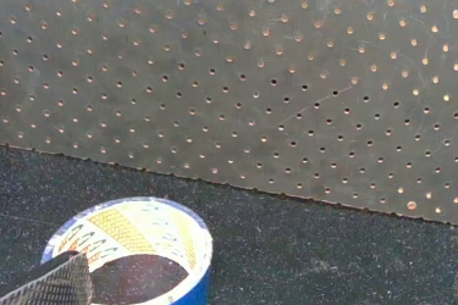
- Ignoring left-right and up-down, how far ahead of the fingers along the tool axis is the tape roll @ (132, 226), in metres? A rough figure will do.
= 0.13
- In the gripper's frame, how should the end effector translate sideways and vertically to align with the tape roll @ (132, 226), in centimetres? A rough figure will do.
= 10 to the left, 10 down
